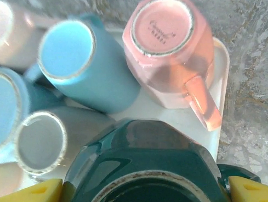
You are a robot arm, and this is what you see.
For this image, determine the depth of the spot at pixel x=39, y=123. 18 centimetres from the camera.
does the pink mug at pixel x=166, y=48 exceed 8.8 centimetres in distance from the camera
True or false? True
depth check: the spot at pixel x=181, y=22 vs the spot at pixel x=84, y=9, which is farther The spot at pixel x=84, y=9 lies farther out.
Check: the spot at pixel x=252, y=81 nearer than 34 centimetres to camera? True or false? True
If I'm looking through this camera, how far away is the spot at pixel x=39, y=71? The spot at pixel x=39, y=71 sits about 23 centimetres away.
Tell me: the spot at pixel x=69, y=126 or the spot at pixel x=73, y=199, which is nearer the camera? It looks like the spot at pixel x=73, y=199 is nearer.
